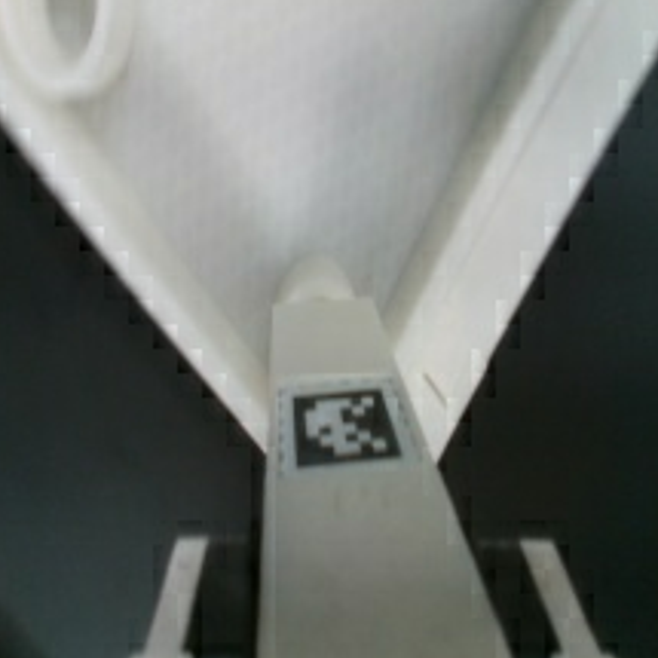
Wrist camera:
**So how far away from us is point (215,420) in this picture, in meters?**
Relative to the camera, point (215,420) sits at a depth of 0.192 m.

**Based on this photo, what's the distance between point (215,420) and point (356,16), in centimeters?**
The distance separating point (215,420) and point (356,16) is roughly 10.2 cm.

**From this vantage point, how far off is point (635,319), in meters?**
Relative to the camera, point (635,319) sits at a depth of 0.201 m.

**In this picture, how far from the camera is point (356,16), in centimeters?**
Point (356,16) sits 17.3 cm from the camera.

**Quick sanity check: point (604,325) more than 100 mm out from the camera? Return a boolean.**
True

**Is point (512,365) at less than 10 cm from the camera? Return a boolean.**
False

